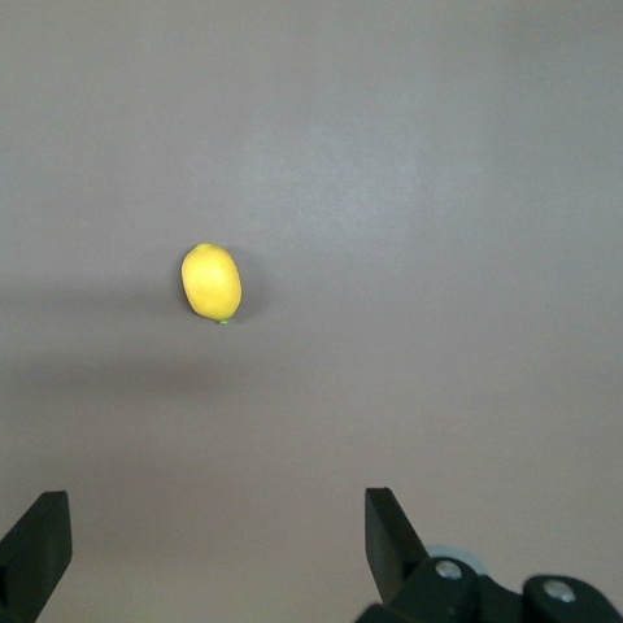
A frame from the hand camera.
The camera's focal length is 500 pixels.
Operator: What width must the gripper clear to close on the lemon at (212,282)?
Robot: 0.063 m
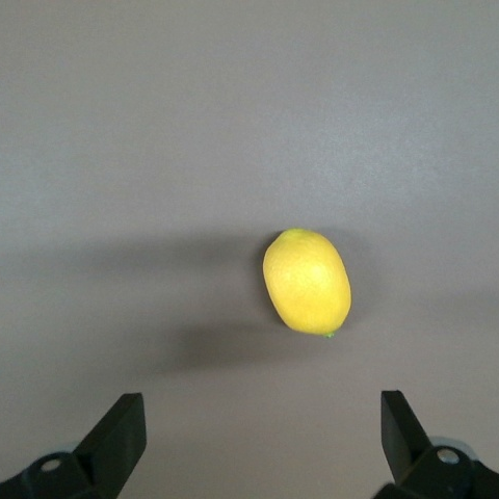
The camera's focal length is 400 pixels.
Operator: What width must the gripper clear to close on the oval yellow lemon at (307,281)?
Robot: 0.059 m
